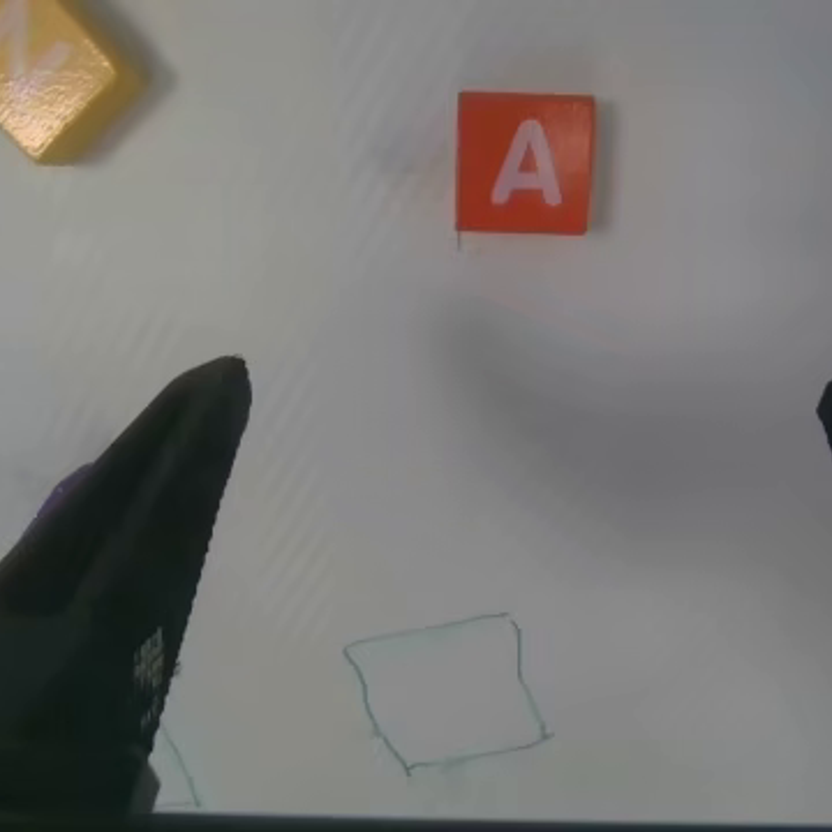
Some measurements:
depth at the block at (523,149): 16.4 centimeters
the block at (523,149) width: 3.0 centimeters
